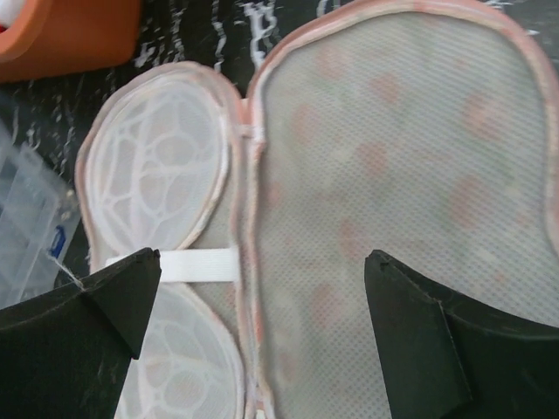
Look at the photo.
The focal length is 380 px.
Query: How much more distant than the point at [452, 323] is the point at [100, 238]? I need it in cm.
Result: 24.8 centimetres
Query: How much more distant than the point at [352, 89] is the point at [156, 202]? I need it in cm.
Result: 6.5 centimetres
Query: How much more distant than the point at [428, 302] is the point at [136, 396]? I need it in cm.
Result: 21.7 centimetres
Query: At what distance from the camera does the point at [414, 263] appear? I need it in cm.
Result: 21.8 centimetres
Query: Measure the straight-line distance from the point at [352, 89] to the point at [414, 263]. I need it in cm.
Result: 11.6 centimetres
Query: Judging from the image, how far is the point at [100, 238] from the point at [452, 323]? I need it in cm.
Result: 31.3 centimetres
